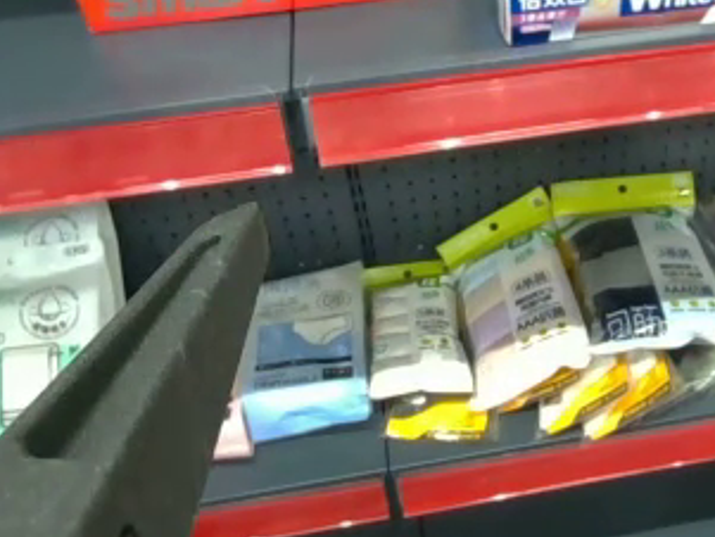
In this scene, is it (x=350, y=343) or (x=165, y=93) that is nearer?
(x=165, y=93)

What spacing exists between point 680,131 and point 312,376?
0.464 meters

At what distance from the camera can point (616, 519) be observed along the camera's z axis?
3.454 ft

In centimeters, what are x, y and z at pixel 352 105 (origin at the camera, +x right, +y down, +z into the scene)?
(-0.3, -9.1, 44.8)

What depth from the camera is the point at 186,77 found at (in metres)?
0.481

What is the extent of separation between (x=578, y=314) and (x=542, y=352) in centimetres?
5.2

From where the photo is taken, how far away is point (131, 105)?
46.4cm

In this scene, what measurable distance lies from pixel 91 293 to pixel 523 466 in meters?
0.436

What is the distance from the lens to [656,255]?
73.7cm

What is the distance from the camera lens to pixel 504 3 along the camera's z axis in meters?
0.440

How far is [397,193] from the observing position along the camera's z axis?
0.848m

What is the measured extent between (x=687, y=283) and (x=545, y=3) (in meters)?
0.381

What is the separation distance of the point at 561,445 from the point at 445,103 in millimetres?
397

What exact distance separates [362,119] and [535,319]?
0.359m

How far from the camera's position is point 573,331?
0.709 m

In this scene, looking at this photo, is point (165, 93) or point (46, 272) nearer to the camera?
point (165, 93)

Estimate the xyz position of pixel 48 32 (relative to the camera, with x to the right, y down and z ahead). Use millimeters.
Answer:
(-195, -152, 549)

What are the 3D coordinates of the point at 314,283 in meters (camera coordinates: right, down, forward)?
(-0.045, 0.017, 0.862)

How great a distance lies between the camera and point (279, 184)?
32.80 inches

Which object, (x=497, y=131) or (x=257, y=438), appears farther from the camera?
(x=257, y=438)

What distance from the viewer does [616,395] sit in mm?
699
